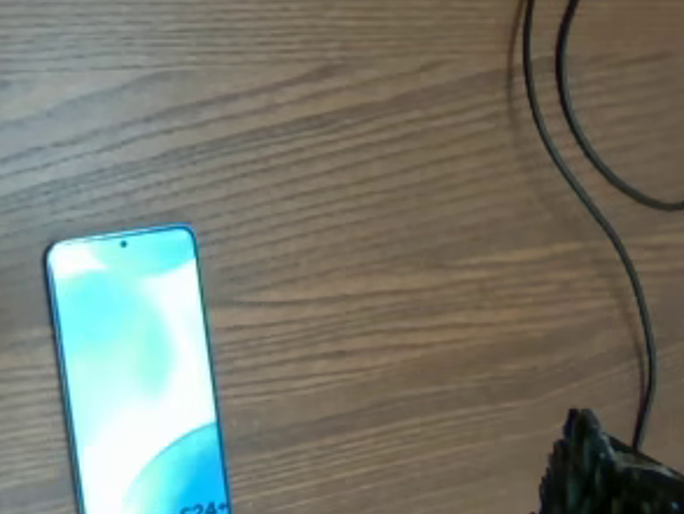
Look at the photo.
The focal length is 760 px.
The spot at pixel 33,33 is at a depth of 337 mm.
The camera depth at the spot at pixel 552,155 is 506 mm.
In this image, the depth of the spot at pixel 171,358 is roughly 371 mm.
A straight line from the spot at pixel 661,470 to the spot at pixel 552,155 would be 437 mm long.
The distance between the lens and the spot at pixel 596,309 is 532 mm.
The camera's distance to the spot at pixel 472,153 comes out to 476 mm.
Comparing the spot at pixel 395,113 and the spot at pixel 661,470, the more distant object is the spot at pixel 395,113.
